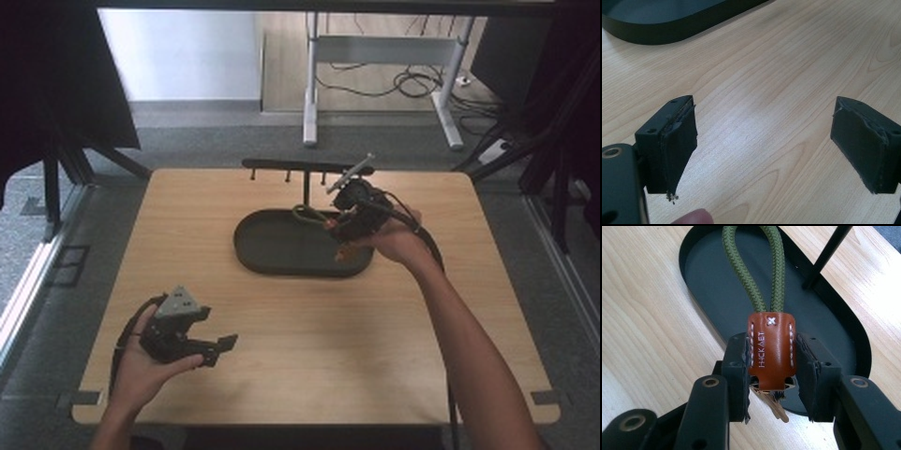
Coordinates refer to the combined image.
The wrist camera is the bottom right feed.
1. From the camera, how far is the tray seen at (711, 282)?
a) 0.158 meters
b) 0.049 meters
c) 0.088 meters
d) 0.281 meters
d
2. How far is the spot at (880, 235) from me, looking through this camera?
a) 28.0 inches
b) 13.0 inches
b
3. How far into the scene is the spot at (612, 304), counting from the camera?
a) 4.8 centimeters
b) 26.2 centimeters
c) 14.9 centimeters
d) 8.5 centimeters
b
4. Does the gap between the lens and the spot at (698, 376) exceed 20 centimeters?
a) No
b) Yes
b
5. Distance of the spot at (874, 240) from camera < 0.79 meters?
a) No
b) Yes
b
